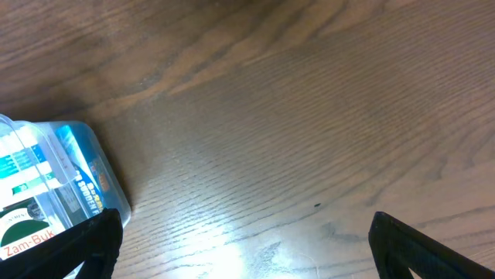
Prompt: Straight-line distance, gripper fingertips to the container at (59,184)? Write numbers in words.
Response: one hundred seventy-six millimetres

